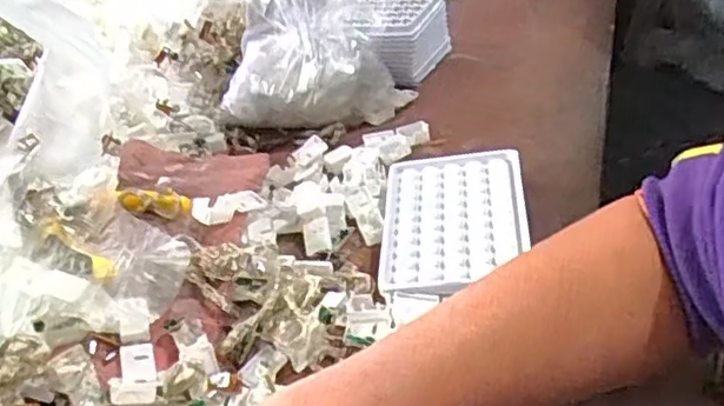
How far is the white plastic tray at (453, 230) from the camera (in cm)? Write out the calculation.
Edges: (383, 227), (529, 227)
Physical size ≈ 9.9 cm
Size in the image = 529 - 383 = 146 px
Focal length ≈ 730 px
Depth = focal length * physical size / size in the image = 730 * 9.9 / 146 = 49.5 cm
